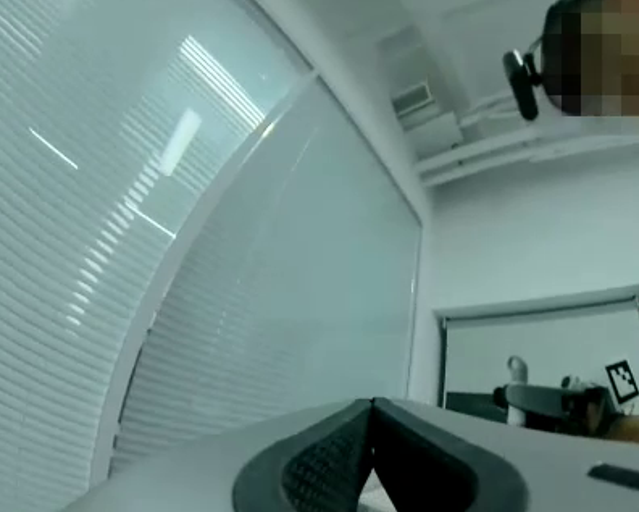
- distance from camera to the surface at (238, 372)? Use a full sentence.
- The scene depth at the surface at (238, 372) is 570 millimetres.
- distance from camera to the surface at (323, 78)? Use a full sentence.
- The scene depth at the surface at (323, 78) is 1061 millimetres.
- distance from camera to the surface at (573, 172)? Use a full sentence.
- The scene depth at the surface at (573, 172) is 1179 millimetres.
